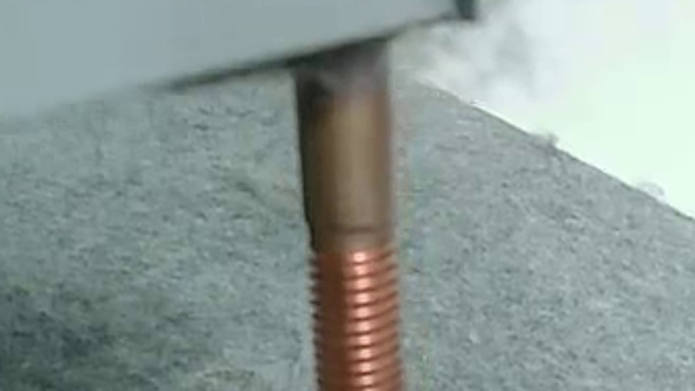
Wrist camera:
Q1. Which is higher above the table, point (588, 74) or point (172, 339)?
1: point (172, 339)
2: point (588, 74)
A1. 2

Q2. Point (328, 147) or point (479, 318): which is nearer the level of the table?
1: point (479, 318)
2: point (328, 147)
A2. 1

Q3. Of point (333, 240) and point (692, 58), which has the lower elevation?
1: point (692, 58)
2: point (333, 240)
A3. 1

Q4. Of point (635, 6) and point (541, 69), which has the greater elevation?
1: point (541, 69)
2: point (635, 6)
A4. 2

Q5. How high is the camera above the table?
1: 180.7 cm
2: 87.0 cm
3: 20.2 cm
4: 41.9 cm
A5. 3

